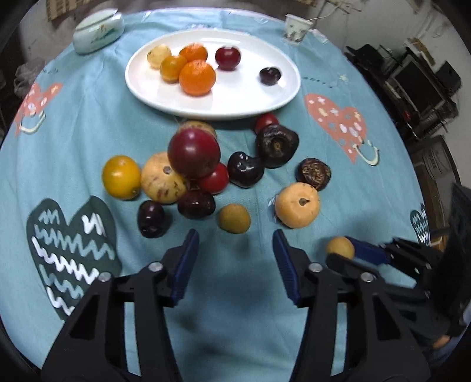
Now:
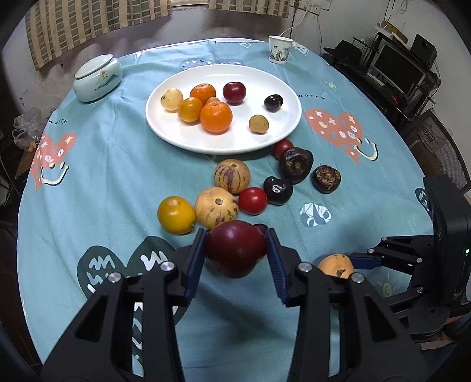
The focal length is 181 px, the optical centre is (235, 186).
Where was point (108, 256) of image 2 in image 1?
[56, 211]
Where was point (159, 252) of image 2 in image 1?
[97, 214]
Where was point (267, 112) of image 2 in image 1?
[260, 84]
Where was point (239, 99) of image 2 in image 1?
[231, 66]
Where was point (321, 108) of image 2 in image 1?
[326, 96]
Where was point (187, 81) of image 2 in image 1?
[181, 40]
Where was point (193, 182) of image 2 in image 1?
[152, 144]
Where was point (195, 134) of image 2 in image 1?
[172, 94]
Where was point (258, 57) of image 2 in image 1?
[270, 33]
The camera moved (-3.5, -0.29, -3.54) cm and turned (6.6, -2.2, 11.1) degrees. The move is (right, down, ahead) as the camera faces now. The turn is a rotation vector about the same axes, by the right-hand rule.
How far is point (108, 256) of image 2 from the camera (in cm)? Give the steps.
Match in image 1: (56, 211)
Lens distortion: too large to triangulate
Depth ≈ 15.8 cm
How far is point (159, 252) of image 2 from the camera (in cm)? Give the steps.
Match in image 1: (97, 214)
Lens distortion: too large to triangulate
Depth ≈ 16.4 cm
